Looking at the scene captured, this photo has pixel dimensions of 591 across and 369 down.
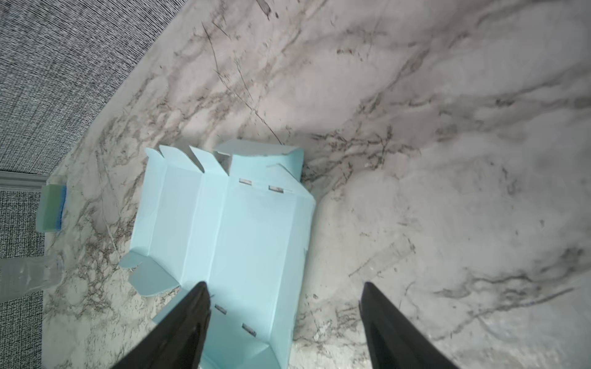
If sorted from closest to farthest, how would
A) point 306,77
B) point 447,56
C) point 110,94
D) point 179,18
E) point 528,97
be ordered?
1. point 528,97
2. point 447,56
3. point 306,77
4. point 179,18
5. point 110,94

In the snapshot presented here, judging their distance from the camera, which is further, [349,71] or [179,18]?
[179,18]

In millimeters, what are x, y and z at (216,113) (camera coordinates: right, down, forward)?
(-97, -82, 288)

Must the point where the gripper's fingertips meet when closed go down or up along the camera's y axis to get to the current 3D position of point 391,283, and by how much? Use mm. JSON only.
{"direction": "down", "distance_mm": 30}

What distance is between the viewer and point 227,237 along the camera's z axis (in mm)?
253

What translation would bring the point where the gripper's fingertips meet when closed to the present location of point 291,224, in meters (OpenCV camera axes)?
(0.006, -0.004, 0.119)

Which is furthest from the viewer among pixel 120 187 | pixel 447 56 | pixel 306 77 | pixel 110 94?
pixel 110 94

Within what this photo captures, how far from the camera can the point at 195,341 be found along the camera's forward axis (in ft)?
0.27

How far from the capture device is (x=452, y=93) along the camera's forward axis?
0.16 meters

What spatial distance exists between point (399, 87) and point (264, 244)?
0.631ft

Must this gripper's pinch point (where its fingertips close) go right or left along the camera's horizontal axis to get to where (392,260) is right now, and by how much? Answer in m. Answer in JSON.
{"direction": "right", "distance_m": 0.086}

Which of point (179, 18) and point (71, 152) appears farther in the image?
point (71, 152)

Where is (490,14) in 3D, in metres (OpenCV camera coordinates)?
(0.152, -0.112, 0.153)

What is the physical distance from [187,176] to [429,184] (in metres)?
0.29

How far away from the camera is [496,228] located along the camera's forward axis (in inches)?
5.46

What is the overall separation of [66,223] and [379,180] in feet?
2.35

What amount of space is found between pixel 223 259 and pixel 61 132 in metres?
0.64

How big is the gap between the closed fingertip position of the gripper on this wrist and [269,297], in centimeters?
14.0

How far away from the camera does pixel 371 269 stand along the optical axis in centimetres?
17.2

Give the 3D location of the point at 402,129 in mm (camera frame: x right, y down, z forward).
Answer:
(97, -37, 173)

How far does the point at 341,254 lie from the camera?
0.609ft

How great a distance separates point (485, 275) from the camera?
139 mm

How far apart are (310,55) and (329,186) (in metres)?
0.14

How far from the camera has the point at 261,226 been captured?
23.1cm

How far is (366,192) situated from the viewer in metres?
0.18

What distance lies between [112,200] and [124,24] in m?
0.32

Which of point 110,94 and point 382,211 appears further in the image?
point 110,94
